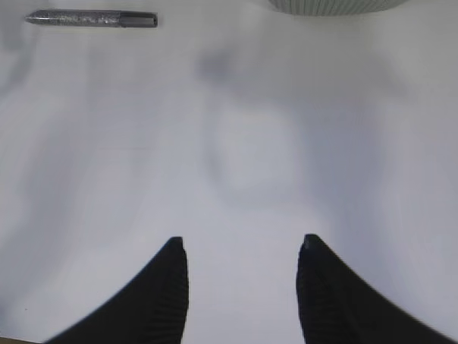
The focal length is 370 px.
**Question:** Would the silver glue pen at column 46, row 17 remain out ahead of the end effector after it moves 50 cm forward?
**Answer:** No

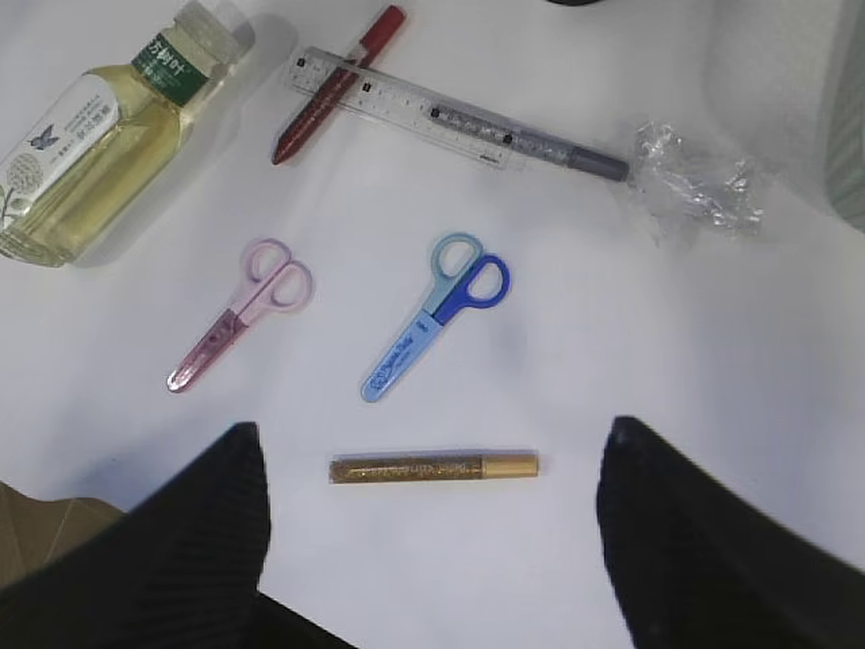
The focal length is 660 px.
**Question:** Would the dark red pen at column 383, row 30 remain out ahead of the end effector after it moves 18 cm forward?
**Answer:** Yes

